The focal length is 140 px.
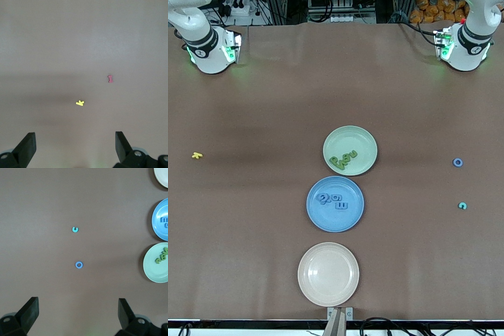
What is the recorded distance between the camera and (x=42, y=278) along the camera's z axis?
629 mm

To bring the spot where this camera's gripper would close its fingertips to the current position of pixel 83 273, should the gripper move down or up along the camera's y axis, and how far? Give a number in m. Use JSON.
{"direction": "down", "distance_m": 0.037}

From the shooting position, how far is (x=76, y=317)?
0.666 m

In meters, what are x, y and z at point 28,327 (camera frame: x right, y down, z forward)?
(-0.052, 0.071, 0.127)

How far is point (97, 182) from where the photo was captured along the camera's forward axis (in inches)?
23.20

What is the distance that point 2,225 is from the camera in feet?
1.921

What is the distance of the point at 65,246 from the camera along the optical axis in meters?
0.617

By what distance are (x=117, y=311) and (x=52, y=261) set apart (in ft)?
1.346

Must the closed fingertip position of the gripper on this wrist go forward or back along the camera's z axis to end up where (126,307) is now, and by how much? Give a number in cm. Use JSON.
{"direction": "back", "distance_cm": 3.9}

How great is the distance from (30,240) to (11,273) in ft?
0.574

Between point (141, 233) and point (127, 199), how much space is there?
0.169 metres

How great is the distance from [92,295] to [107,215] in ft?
1.260

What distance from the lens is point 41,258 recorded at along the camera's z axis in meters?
0.616

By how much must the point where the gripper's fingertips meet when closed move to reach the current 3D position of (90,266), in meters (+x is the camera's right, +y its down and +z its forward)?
(0.037, 0.006, 0.474)

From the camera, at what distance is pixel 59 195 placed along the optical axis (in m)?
0.586

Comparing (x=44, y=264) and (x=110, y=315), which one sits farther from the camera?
(x=110, y=315)

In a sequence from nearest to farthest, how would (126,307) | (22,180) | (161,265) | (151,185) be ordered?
(126,307) < (22,180) < (151,185) < (161,265)

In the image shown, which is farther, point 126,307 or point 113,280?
point 113,280

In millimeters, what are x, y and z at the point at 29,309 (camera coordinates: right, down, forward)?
(-52, 56, 131)

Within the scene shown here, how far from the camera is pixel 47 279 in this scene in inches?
24.83

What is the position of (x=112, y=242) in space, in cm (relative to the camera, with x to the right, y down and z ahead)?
(13.3, -4.3, 63.0)

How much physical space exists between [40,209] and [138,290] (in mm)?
602

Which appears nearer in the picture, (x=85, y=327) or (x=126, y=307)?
(x=126, y=307)

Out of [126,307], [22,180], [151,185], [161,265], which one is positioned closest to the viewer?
[126,307]

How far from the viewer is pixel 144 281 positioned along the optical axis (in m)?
0.668

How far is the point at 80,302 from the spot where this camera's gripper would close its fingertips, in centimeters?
52.5

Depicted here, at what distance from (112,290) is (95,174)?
0.536m
